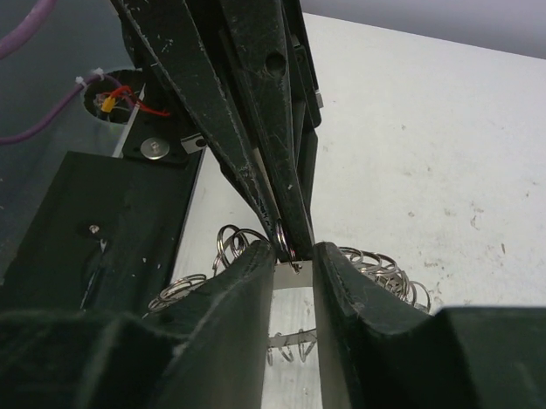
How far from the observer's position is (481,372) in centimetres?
2.9

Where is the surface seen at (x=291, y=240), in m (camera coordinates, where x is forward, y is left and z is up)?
(0.156, -0.008, -0.015)

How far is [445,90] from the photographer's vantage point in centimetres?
54.8

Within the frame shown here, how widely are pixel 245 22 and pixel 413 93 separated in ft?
1.509

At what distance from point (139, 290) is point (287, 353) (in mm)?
142

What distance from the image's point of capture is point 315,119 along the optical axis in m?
0.204

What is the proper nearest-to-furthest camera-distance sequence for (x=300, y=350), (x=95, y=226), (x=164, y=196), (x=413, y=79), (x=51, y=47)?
(x=300, y=350), (x=95, y=226), (x=164, y=196), (x=51, y=47), (x=413, y=79)

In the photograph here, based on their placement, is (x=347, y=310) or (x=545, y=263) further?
(x=545, y=263)

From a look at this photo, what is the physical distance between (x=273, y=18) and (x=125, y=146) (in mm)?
325

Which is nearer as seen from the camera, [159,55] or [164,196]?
[159,55]

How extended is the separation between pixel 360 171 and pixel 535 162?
0.841 feet

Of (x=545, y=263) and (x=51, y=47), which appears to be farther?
(x=51, y=47)

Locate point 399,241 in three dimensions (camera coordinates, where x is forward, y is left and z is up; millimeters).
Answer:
(398, -136, -39)

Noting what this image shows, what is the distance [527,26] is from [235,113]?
0.716 meters

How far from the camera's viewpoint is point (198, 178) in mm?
418

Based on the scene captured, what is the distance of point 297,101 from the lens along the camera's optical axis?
0.183 m

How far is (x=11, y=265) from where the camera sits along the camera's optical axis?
0.346 m

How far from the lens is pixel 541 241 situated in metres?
0.416

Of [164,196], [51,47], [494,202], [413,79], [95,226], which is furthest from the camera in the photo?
[413,79]

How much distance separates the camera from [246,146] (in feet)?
0.500

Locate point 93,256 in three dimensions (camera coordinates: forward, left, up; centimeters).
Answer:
(35.7, 16.3, -4.8)

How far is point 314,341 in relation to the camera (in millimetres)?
331

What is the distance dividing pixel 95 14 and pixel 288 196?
0.540m
